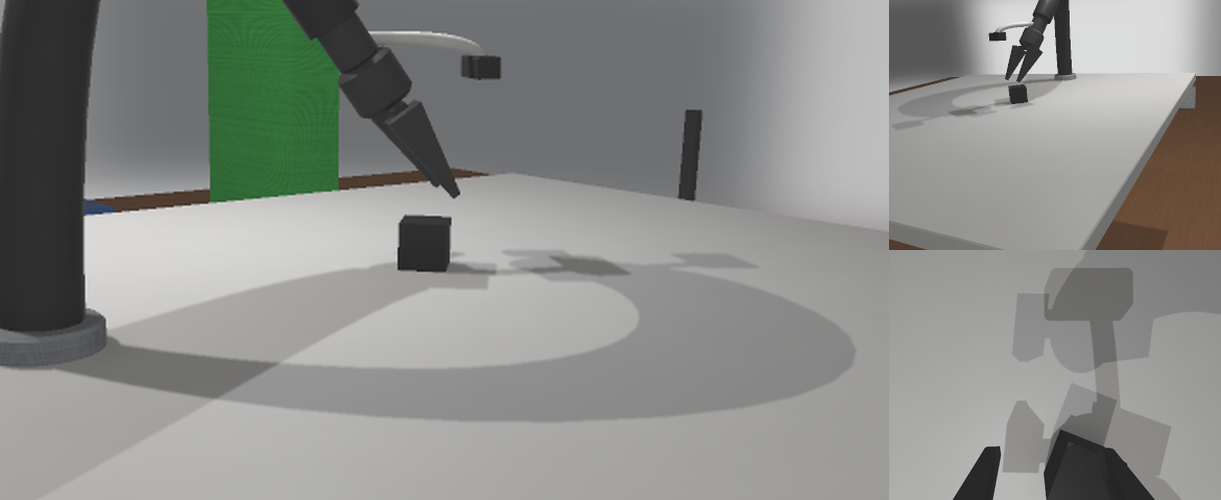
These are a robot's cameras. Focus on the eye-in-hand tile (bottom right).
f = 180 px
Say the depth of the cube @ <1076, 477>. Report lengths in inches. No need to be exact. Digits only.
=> 5
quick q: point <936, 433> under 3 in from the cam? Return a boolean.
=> false
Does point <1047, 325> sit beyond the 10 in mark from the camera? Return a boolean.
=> false
